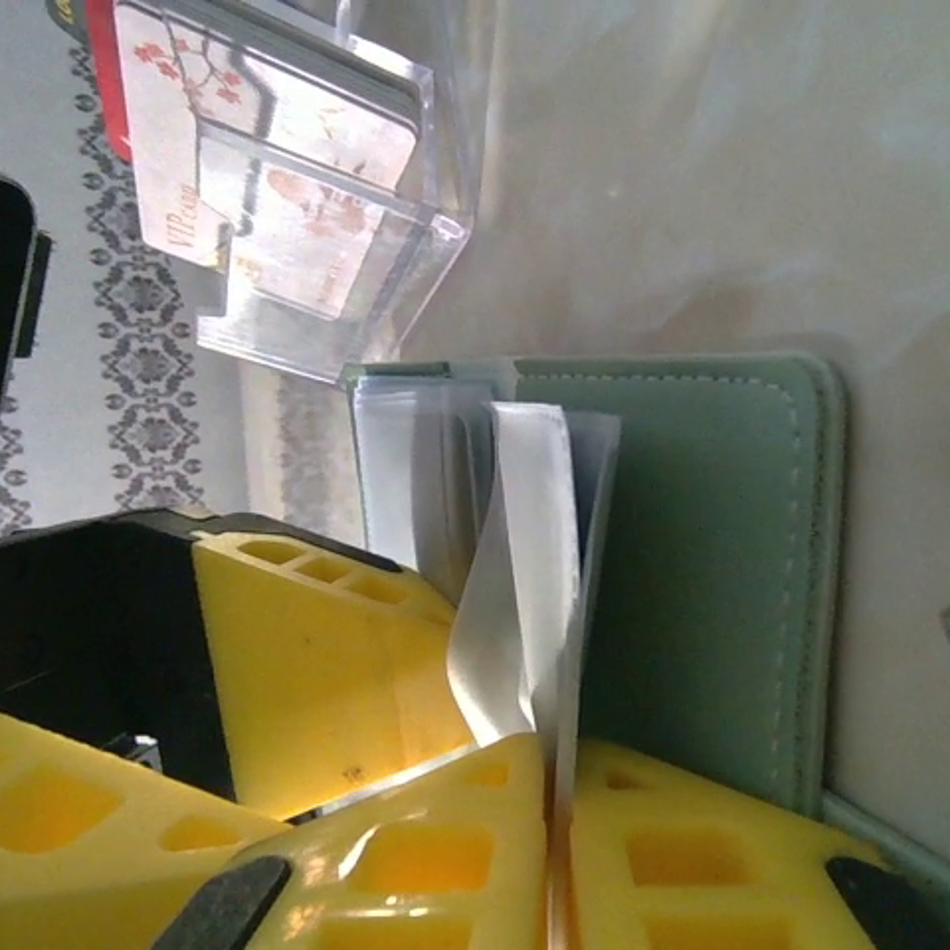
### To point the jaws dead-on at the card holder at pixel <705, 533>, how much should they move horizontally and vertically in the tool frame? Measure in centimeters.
1.4 cm right, then 3.2 cm up.

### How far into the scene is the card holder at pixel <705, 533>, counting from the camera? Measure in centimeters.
8.2 cm.

